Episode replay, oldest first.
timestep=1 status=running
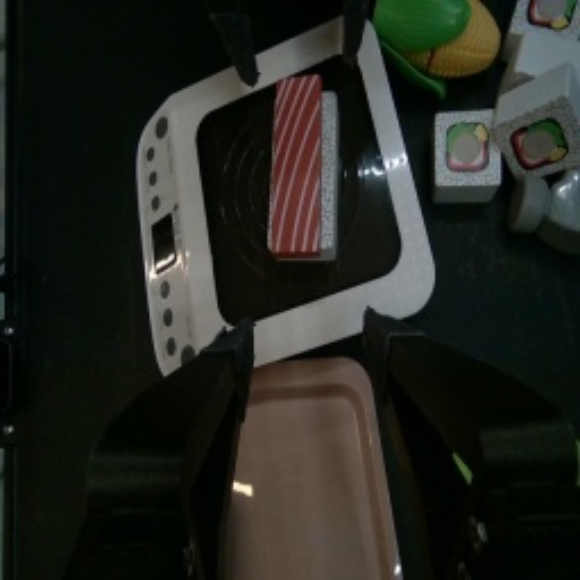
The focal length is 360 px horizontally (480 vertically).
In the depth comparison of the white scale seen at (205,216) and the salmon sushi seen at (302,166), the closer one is the salmon sushi.
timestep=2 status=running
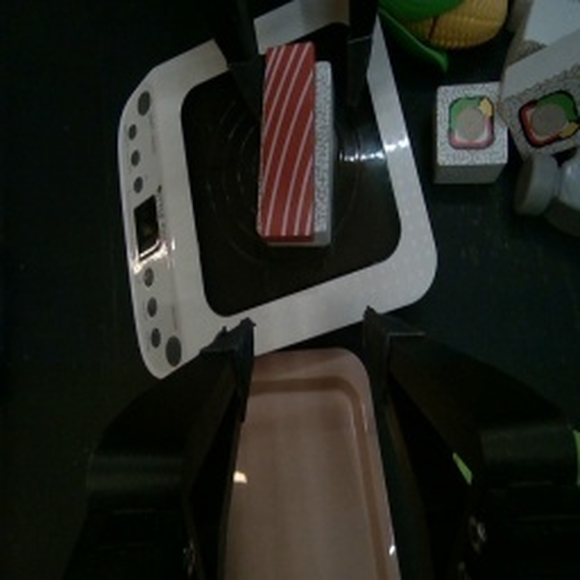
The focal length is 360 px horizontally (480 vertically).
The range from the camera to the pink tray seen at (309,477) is 21.2 centimetres.
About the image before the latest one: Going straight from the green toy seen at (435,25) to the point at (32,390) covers 34.6 centimetres.
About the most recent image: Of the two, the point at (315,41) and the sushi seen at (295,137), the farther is the point at (315,41).
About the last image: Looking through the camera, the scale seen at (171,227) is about 21.8 centimetres away.
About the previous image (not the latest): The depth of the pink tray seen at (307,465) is 22.6 centimetres.
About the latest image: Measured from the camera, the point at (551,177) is 18.4 centimetres away.
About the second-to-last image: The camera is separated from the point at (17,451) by 27.2 centimetres.
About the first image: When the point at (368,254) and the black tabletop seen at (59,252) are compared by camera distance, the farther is the black tabletop seen at (59,252).
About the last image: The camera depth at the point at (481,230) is 21.1 centimetres.
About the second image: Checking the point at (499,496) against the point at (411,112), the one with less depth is the point at (499,496).
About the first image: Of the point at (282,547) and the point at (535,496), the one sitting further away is the point at (282,547).
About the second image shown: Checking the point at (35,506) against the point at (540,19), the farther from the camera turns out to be the point at (35,506).
